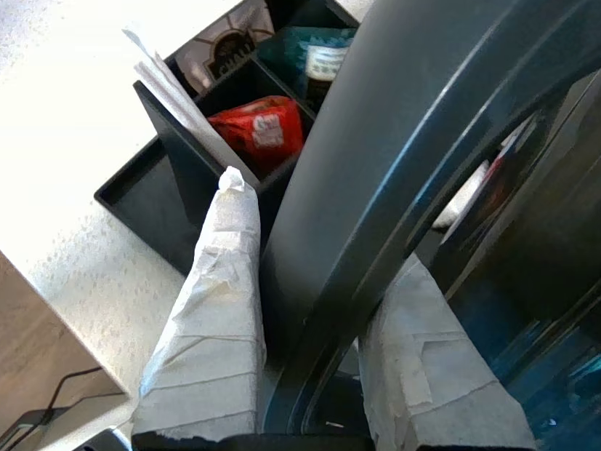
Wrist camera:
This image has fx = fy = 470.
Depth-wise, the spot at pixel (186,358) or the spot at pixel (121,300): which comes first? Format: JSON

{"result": "spot at pixel (186,358)"}

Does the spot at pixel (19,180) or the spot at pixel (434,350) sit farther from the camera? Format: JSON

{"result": "spot at pixel (19,180)"}

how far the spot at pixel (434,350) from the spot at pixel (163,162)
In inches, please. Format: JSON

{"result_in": 14.2}

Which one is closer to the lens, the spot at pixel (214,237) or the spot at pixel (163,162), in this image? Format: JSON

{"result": "spot at pixel (214,237)"}

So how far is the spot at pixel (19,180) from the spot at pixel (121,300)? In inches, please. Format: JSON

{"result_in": 6.4}

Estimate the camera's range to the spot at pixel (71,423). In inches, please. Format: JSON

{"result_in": 31.5}

